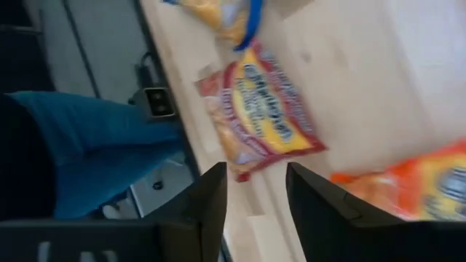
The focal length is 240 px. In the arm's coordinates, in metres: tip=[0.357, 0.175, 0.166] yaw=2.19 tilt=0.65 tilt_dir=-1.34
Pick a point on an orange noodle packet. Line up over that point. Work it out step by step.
Orange noodle packet: at (253, 99)
Where the gripper would land: (338, 134)
Gap right in the picture ≈ -0.074 m
Gap up in the picture ≈ 0.036 m
Picture right, in the arm's axes = (cos(yaw), sin(yaw)) = (cos(2.19), sin(2.19)) = (-0.580, 0.814)
Picture up, in the arm's axes = (-sin(yaw), cos(yaw)) = (-0.814, -0.580)
Move = gap right × picture right + gap up × picture up = -0.074 × (-0.580, 0.814) + 0.036 × (-0.814, -0.580) = (0.014, -0.081) m
Goal = tip + move = (0.357, 0.175) + (0.014, -0.081) = (0.371, 0.094) m
Distance to move = √(0.014² + (-0.081)²) = 0.082 m
Lined up to begin with (within 0.02 m)? 0.082 ≥ 0.02, so no
